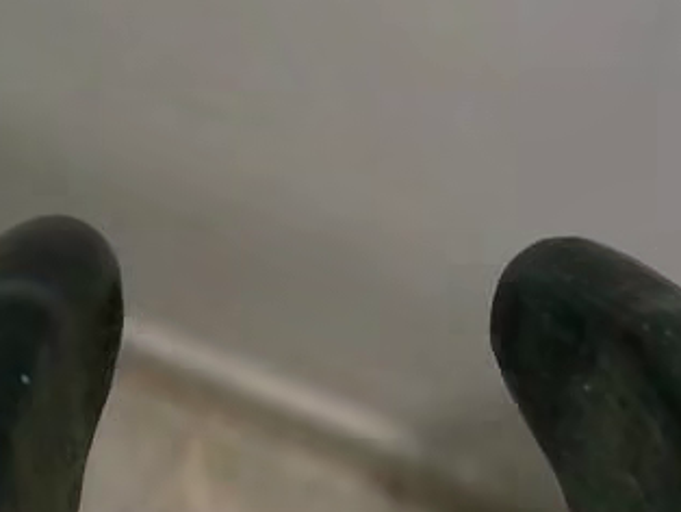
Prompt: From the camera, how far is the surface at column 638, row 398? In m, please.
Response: The camera is 0.076 metres from the surface at column 638, row 398.

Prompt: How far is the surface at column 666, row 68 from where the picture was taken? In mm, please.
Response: About 347 millimetres.

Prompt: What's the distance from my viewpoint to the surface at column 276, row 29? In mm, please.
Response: Maybe 393 millimetres.

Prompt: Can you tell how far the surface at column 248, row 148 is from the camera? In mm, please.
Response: Approximately 476 millimetres.

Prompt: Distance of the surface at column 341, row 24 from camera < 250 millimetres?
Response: no

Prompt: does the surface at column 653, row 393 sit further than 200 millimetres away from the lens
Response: no

